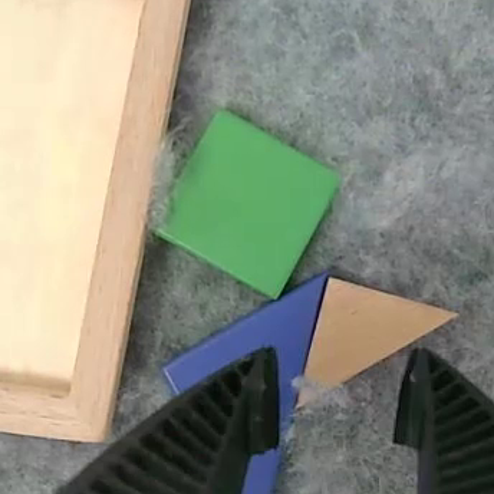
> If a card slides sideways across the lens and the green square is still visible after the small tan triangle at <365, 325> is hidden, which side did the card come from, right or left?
Right
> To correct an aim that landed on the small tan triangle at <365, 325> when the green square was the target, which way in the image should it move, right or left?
Left
